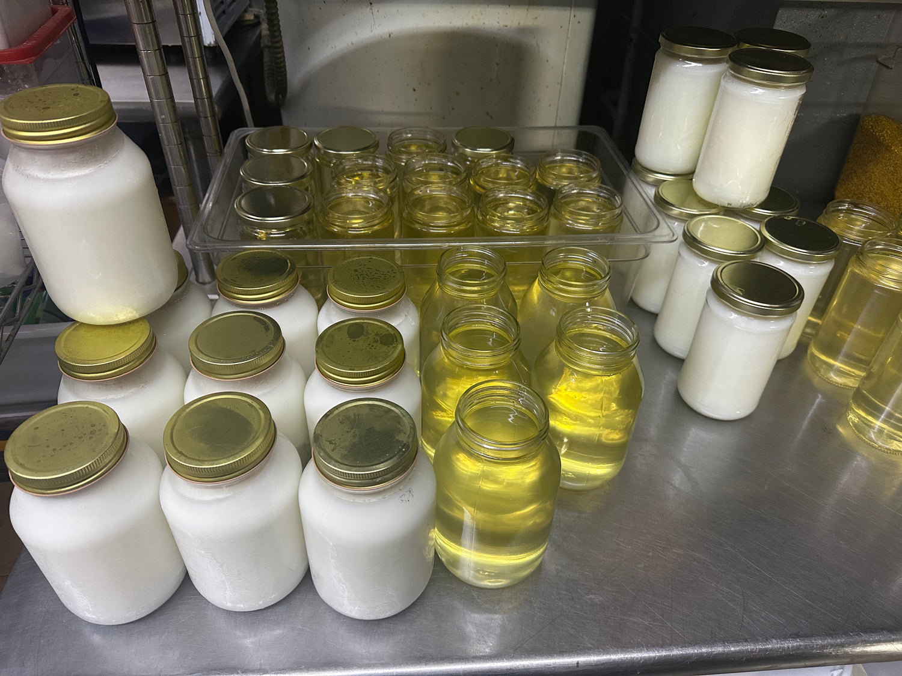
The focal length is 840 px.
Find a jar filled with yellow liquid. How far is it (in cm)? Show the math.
Location: (495, 485)
Edge pixels: (486, 586), (504, 380)
Span in the image = √((504 − 486)² + (586 − 380)²) = 207 px
Physical span ≈ 15.8 cm
Depth = focal length × physical span / span in the image = 840 × 15.8 / 207 = 64.1 cm
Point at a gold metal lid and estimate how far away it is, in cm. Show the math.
Location: (65, 447)
Edge pixels: (8, 468), (124, 425)
Span in the image = √((124 − 8)² + (468 − 425)²) = 124 px
Physical span ≈ 8.5 cm
Depth = focal length × physical span / span in the image = 840 × 8.5 / 124 = 57.6 cm
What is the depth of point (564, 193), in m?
0.890
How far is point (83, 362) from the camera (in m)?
0.631
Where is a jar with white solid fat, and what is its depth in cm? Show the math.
Location: (92, 513)
Edge pixels: (47, 408), (137, 618)
Span in the image = √((137 − 47)² + (618 − 408)²) = 228 px
Physical span ≈ 16.0 cm
Depth = focal length × physical span / span in the image = 840 × 16.0 / 228 = 58.9 cm
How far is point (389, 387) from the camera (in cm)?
65.2
